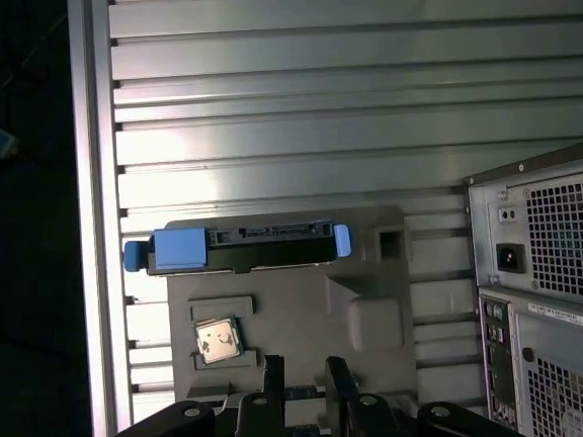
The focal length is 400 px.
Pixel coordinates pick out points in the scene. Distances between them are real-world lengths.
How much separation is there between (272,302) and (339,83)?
21.2 centimetres

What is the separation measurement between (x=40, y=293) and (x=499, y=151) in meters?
1.202

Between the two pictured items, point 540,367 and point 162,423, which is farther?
point 540,367

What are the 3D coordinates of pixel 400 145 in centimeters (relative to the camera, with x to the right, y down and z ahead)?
(10.2, -6.9, 37.8)

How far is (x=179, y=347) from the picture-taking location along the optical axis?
349 mm

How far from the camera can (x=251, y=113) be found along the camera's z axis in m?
0.370

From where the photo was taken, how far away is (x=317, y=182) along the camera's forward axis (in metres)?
0.372

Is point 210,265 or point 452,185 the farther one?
point 452,185

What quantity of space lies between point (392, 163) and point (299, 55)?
0.134 m

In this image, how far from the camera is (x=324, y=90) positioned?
1.233 ft

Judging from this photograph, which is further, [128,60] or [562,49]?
[562,49]

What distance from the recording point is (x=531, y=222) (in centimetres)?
30.9

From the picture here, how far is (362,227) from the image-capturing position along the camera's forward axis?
0.368 metres

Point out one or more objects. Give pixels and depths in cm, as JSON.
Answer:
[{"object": "processor chip", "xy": [217, 341], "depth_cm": 33.9}, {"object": "disk", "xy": [241, 250], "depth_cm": 21.0}, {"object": "grey fixture plate", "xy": [290, 313], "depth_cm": 35.8}]

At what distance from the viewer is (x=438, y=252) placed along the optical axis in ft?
1.234

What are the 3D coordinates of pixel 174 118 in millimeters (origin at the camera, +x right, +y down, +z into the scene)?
(-108, -92, 366)

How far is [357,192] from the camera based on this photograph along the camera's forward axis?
14.72 inches

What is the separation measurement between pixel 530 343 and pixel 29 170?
1.268 meters
